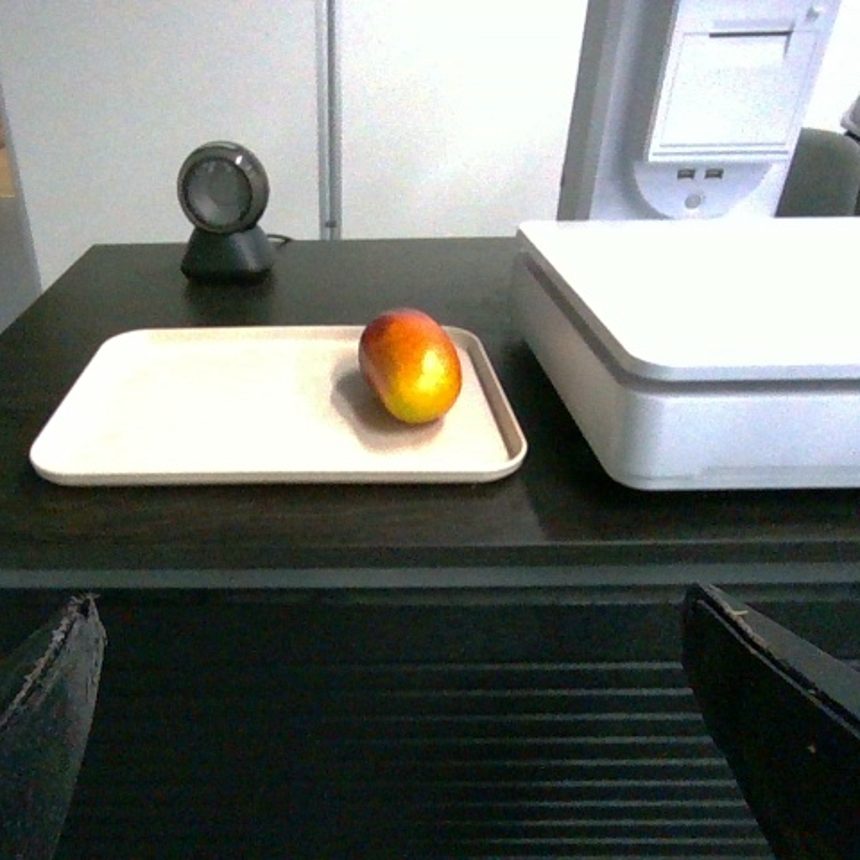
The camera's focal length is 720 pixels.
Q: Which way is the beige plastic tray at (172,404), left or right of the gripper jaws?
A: left
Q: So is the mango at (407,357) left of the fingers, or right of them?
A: right
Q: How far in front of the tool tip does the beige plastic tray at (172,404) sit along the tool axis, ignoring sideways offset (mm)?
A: roughly 381 mm
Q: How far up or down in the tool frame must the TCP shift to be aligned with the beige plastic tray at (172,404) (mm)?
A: 165 mm down
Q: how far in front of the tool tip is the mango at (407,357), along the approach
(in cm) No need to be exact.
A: roughly 35 cm
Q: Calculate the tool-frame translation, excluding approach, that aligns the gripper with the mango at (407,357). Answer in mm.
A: 46 mm right and 114 mm down
